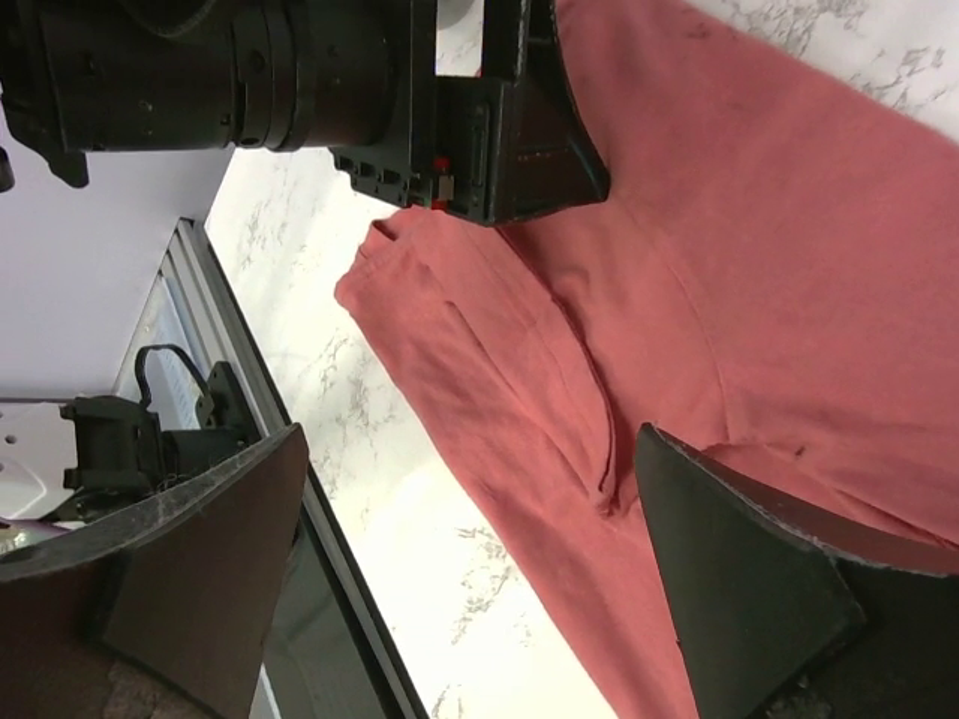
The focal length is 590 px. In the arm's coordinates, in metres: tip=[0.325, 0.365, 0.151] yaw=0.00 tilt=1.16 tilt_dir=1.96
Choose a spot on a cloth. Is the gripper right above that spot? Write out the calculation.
Cloth: pixel (754, 300)
Spot straight below the gripper: (682, 443)
Offset right in the image ≈ 0.035 m
Offset up in the image ≈ 0.056 m
Image right, in the arm's axes = (cos(yaw), sin(yaw)) = (cos(0.00), sin(0.00)) = (1.000, 0.000)
Image up, in the arm's axes = (-sin(yaw), cos(yaw)) = (0.000, 1.000)
Move = offset right · image right + offset up · image up = 0.035 · (1.000, 0.000) + 0.056 · (0.000, 1.000) = (0.035, 0.056) m
Target = tip + move = (0.325, 0.365) + (0.035, 0.056) = (0.360, 0.421) m
Distance to move = √(0.035² + 0.056²) = 0.066 m
Lined up (within 0.02 m)? 0.066 ≥ 0.02, so no
